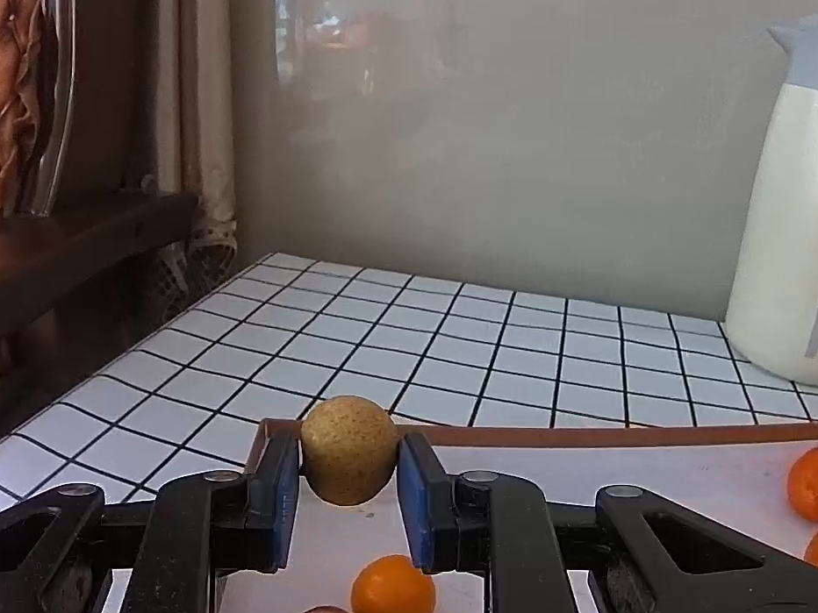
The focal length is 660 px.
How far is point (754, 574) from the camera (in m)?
0.06
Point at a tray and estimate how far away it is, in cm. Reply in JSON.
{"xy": [727, 474], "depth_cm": 28.3}
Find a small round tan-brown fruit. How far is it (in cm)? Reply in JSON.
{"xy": [347, 434], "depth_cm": 14.2}
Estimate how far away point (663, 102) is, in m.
0.51
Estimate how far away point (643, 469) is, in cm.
28.4
